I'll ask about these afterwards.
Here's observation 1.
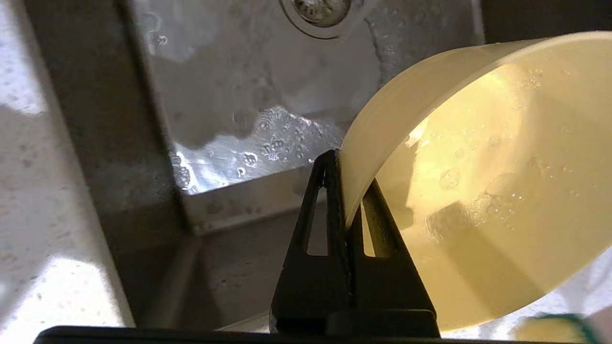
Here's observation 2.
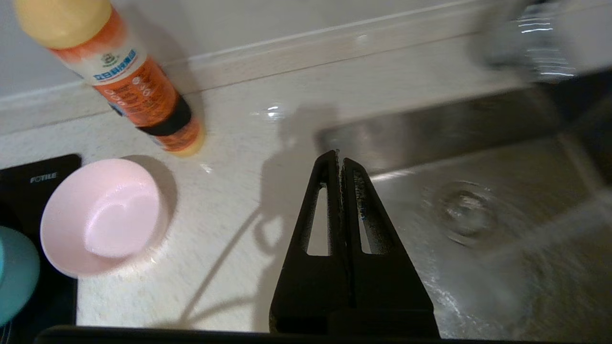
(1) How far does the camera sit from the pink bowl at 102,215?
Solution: 36.4 centimeters
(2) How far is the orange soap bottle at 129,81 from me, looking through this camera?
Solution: 25.0 centimeters
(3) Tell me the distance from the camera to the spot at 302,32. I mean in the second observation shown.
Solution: 40.0 centimeters
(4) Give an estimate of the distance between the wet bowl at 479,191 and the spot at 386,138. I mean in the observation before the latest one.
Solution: 9.7 centimeters
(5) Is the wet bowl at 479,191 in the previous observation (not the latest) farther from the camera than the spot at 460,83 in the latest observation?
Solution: no
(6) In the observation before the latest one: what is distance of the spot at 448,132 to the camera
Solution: 14.7 centimeters
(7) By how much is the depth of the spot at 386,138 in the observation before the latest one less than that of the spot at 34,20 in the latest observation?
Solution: 10.4 centimeters
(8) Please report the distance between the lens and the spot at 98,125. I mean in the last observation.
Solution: 40.9 centimeters
